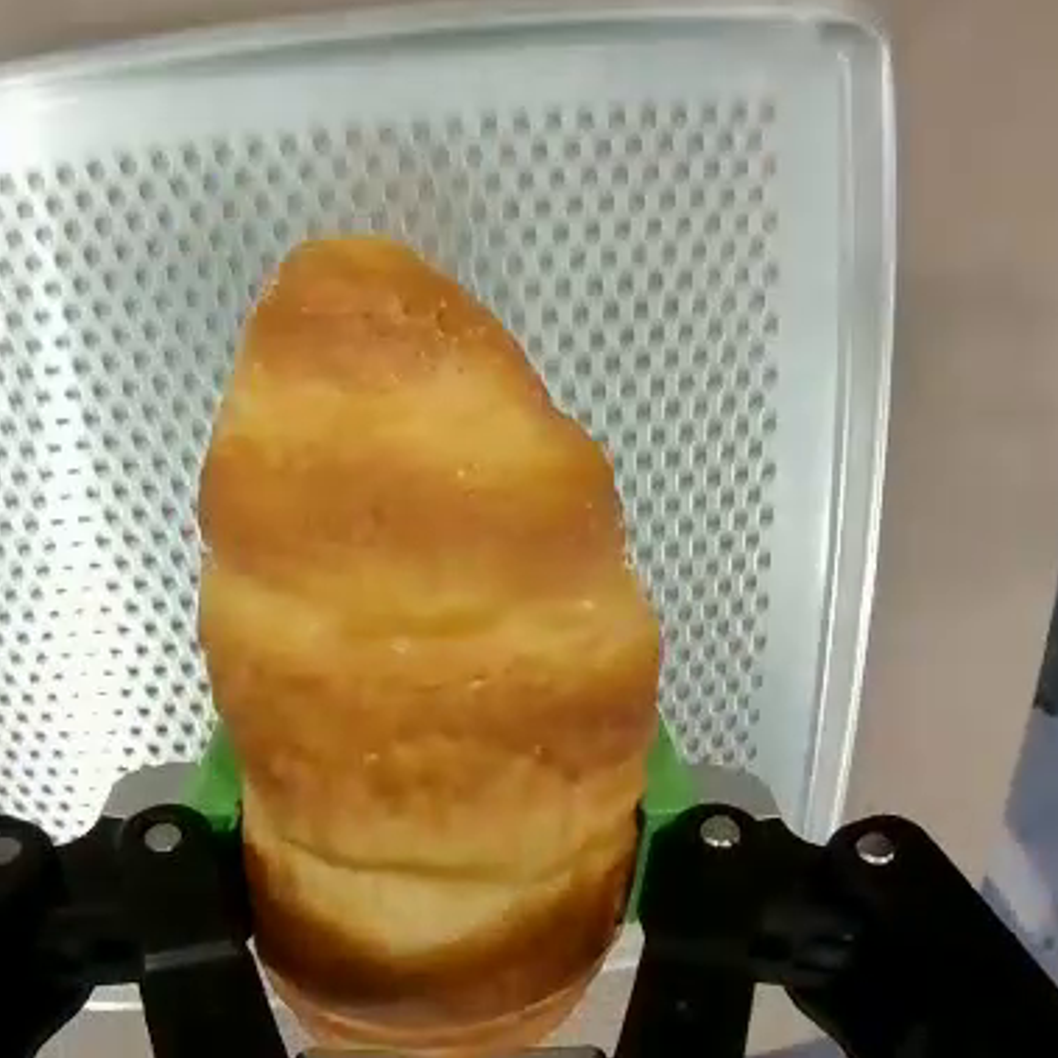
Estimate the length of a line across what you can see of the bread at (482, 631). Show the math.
Physical span ~ 4.7 cm
Edges: (212, 680), (643, 602)
Span in the image = sqrt((643 - 212)**2 + (680 - 602)**2) = 438 px
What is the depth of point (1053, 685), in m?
0.875
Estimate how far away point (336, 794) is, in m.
0.094
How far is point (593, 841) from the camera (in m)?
0.099
